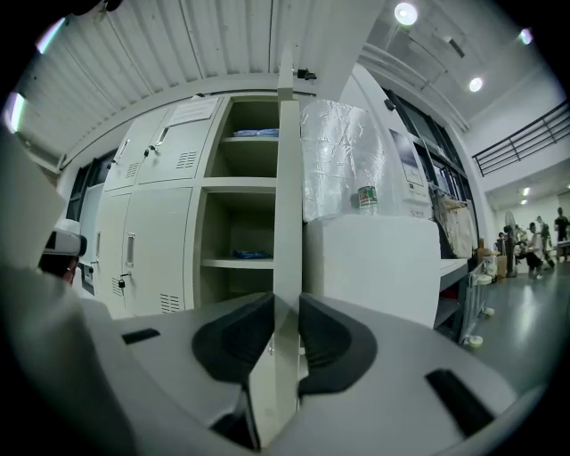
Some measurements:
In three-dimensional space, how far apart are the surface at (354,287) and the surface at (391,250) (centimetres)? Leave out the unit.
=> 15.0
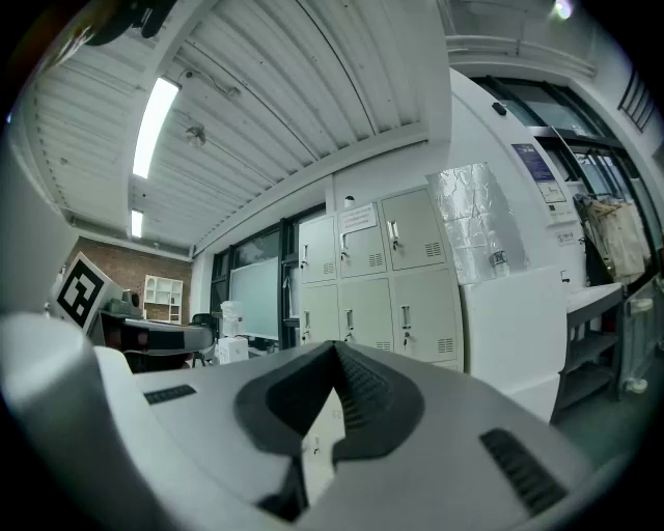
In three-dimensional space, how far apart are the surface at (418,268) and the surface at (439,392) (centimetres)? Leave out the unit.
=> 75.8
